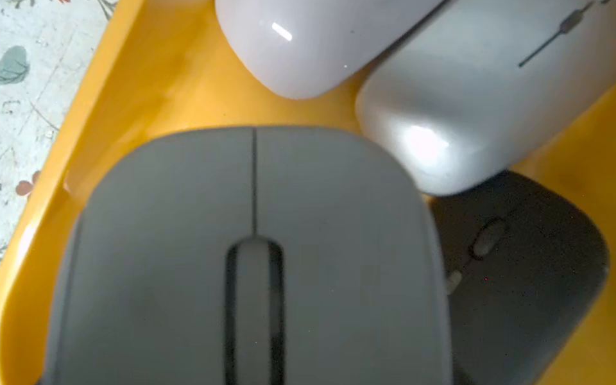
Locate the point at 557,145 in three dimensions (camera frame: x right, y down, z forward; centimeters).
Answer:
(9.2, -1.8, 17.3)

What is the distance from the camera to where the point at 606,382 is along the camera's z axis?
14.0 centimetres

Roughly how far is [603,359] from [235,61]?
141mm

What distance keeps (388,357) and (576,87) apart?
11.9 centimetres

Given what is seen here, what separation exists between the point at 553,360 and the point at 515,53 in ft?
0.278

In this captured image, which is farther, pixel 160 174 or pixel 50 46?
pixel 50 46

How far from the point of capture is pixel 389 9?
133 mm

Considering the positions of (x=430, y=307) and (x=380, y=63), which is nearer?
(x=430, y=307)

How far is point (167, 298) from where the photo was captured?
6.6 cm

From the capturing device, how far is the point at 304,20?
0.134m

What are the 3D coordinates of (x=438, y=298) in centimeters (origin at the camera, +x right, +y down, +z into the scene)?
(1.9, 1.4, 7.3)

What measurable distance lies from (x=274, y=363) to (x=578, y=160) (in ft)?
0.491

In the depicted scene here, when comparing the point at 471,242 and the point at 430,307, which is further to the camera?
the point at 471,242

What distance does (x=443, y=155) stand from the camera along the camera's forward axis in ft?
0.495

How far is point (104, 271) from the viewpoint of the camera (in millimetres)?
66

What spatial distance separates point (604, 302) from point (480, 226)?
0.037 metres

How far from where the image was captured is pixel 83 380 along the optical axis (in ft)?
0.209

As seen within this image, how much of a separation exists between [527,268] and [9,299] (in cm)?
14.8

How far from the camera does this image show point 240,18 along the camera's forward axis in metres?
0.136

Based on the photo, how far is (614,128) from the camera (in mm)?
162

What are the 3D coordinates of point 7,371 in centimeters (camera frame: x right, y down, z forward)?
(-8.1, 4.4, 11.7)
